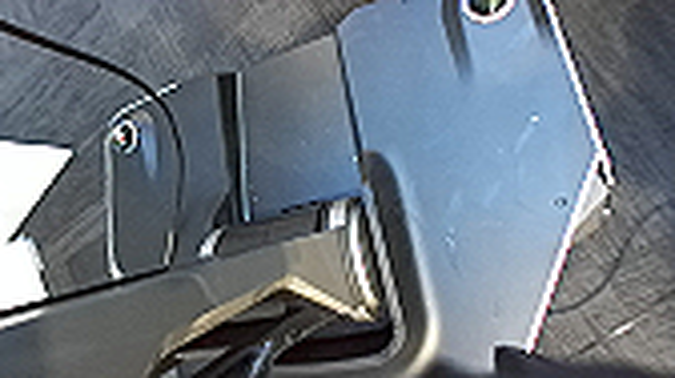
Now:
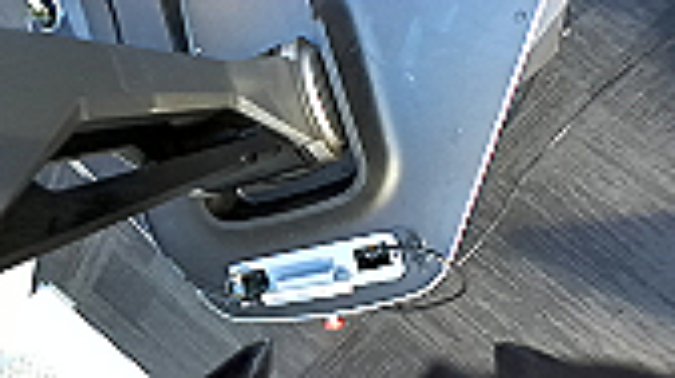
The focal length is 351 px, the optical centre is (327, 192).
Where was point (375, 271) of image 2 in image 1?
out of view
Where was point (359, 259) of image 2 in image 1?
out of view
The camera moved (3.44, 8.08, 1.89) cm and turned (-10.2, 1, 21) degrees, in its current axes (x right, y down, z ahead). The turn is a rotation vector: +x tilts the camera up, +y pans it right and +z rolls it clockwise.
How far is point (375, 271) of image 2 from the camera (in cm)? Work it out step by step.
Match in image 1: out of view, so can't triangulate
Depth by eye ≈ 37.8 cm
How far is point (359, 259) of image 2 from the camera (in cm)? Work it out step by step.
Match in image 1: out of view, so can't triangulate
Depth by eye ≈ 38.0 cm
